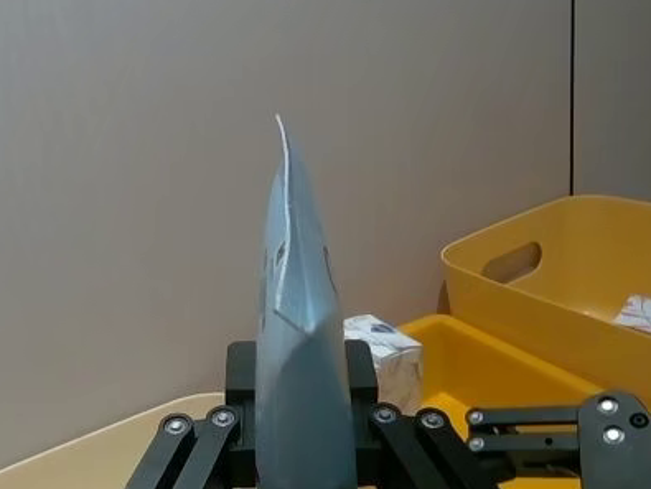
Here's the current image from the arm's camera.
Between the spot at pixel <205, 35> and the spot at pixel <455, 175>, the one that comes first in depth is the spot at pixel <205, 35>.
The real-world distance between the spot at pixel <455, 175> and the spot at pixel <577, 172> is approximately 0.157 m.
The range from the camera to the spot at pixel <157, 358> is 0.430 m.
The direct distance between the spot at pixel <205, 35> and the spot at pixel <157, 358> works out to 0.212 m.
